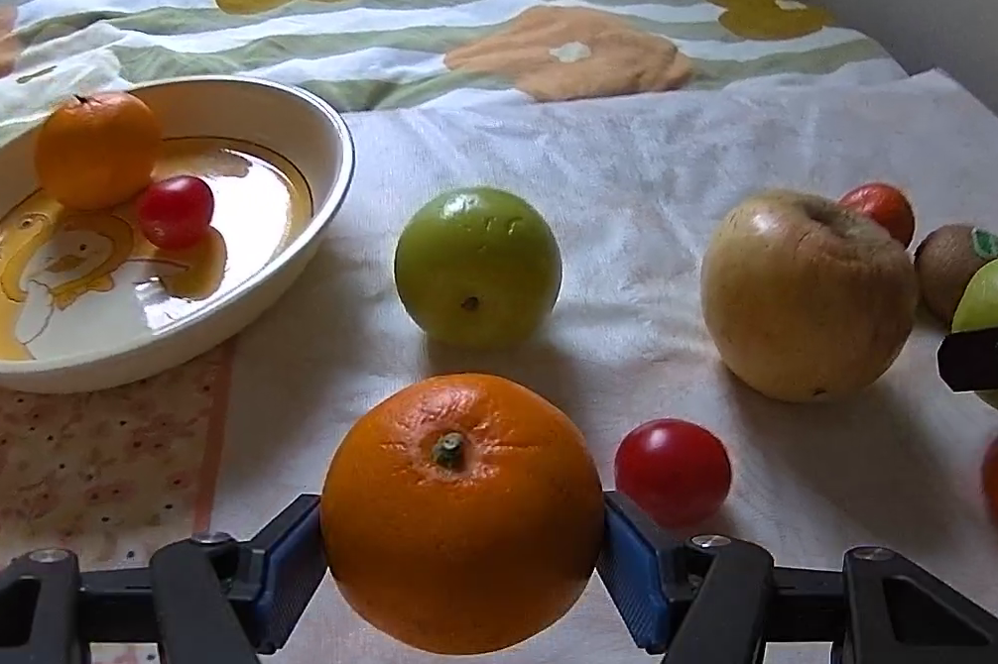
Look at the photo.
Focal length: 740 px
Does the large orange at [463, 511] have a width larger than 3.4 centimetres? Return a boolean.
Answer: true
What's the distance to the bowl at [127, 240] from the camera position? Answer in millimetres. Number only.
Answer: 292
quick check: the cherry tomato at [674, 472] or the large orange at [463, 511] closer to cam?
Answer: large orange
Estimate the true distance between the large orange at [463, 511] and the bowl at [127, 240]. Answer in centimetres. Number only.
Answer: 23.4
